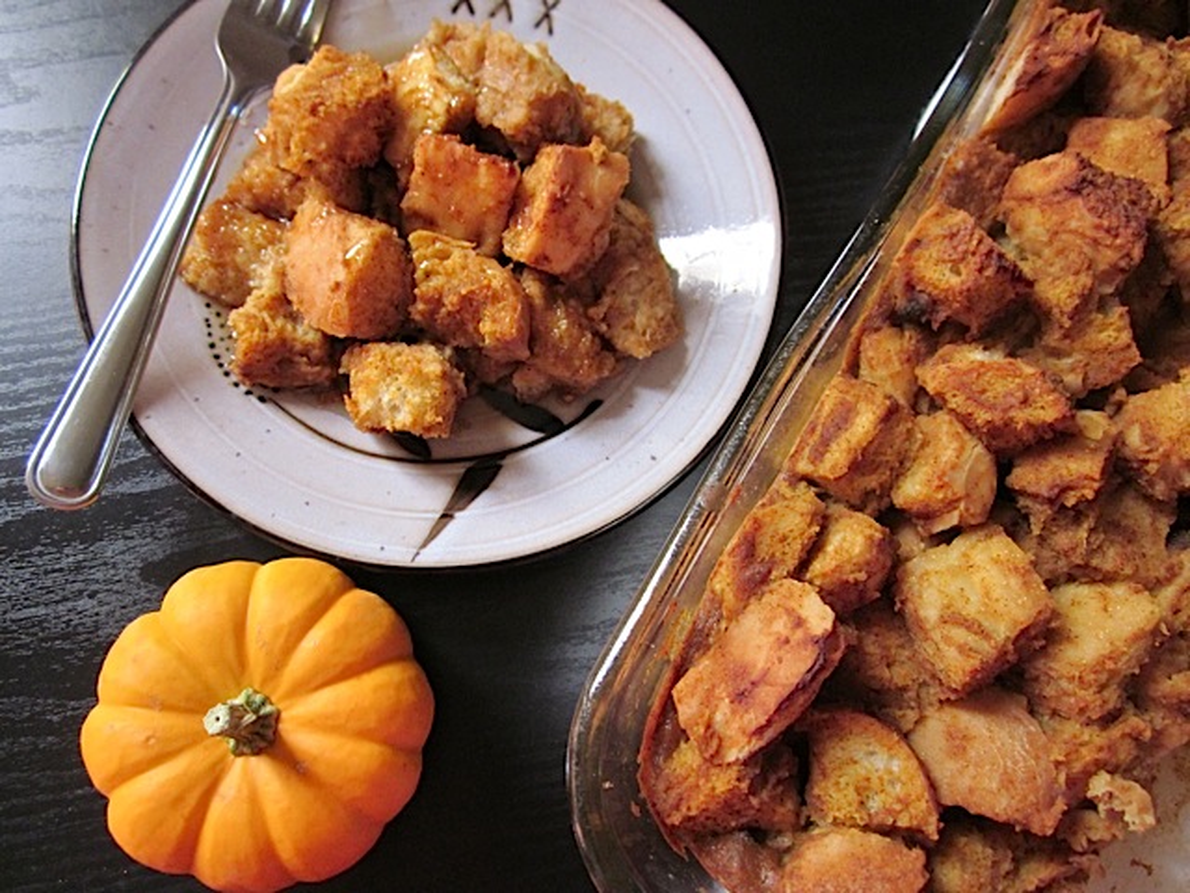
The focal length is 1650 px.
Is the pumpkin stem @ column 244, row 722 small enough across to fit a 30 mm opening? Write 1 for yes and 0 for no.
1
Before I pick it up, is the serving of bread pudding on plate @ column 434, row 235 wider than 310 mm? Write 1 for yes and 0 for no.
0
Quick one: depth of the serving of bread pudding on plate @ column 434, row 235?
~450 mm
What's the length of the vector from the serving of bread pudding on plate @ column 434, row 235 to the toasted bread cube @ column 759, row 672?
~162 mm
